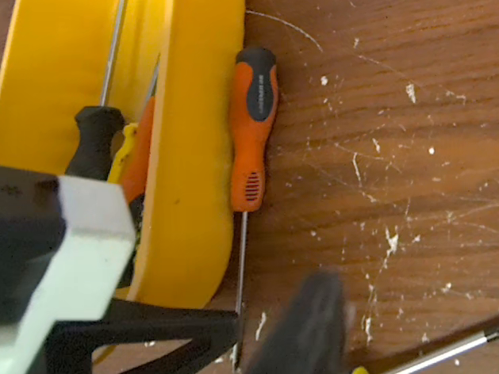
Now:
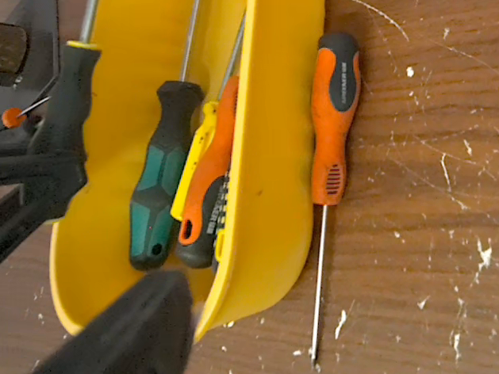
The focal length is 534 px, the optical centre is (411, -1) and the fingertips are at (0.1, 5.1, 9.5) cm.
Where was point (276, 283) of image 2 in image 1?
[196, 293]
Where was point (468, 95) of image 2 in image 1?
[376, 97]
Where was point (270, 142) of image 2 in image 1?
[188, 155]
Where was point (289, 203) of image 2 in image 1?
[208, 212]
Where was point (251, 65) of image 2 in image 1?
[167, 85]
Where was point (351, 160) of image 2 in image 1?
[270, 167]
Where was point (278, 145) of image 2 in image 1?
[196, 157]
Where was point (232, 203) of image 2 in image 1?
[147, 218]
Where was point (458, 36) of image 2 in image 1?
[366, 44]
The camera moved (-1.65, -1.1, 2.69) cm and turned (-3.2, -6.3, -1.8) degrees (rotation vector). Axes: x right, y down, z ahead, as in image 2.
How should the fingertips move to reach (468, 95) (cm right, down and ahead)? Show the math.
Match in image 1: (376, 97)
Lens distortion: small
Corrected for the turn = (376, 97) rotated by (3.2, 6.3, 1.8) degrees = (432, 66)
Parallax in x = 432 - 468 = -36 px
Pixels from centre = 432 - 411 = 21 px
Depth = (focal length · move right - pixels from centre · move ahead) / parallax = (534 · (-1.65) - 21 · 2.69) / (-36) = (-881.1 - 56.49) / (-36) = -937.59 / (-36) = 26.0 cm
Right of the camera ≈ 2.8 cm
Down from the camera ≈ 4.4 cm
From the fingertips = (right, down, depth) - fingertips = (2.8, 4.4, 26.0) - (0.1, 5.1, 9.5) = (2.7, -0.7, 16.5) cm
If I closed now, would that point be between the fingertips? no
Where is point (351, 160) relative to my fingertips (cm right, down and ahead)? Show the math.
Match in image 1: (270, 167)
Lens distortion: small
Corrected for the turn = (270, 167) rotated by (3.2, 6.3, 1.8) degrees = (328, 128)
Parallax in y = 128 - 160 = -32 px
Pixels from centre = 128 - (-1) = 129 px
Depth = (focal length · move down - pixels from centre · move ahead) / parallax = (534 · (-1.1) - 129 · 2.69) / (-32) = (-587.4 - 347.01) / (-32) = -934.41 / (-32) = 29.2 cm
Right of the camera ≈ -3.3 cm
Down from the camera ≈ 8.2 cm
From the fingertips = (right, down, depth) - fingertips = (-3.3, 8.2, 29.2) - (0.1, 5.1, 9.5) = (-3.4, 3.1, 19.7) cm
If I closed now, would that point be between the fingertips? no
